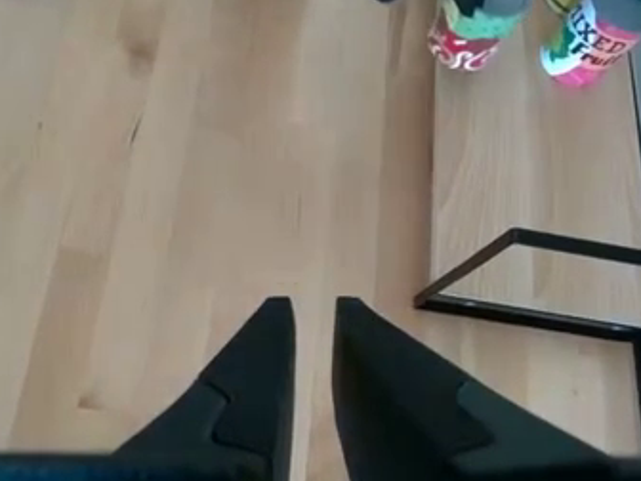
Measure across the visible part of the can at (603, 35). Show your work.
Actual span ≈ 6.0 cm
Edges: (575, 7), (622, 54)
Span in the image = √((622 - 575)² + (54 - 7)²) = 66 px
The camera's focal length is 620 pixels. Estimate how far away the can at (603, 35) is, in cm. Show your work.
Distance from the camera = focal length × actual span / span in the image = 620 × 6.0 / 66 = 56.4 cm
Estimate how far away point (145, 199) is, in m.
0.568
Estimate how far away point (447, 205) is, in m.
0.548
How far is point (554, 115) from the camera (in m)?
0.596
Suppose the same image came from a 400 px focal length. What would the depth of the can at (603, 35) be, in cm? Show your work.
Distance from the camera = focal length × actual span / span in the image = 400 × 6.0 / 66 = 36.4 cm
